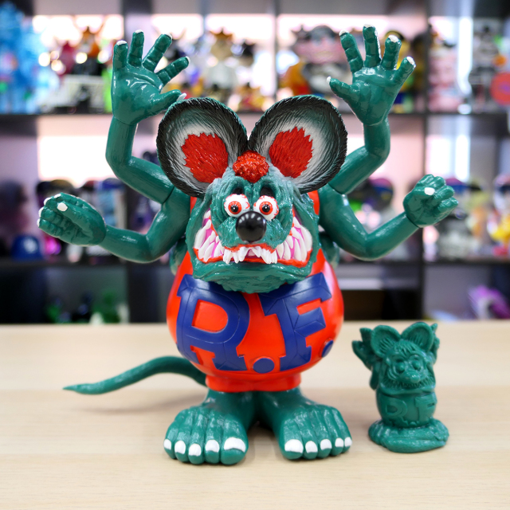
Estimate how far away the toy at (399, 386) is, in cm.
41.8
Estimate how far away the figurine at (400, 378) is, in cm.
41.8
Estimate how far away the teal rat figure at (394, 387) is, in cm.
41.8
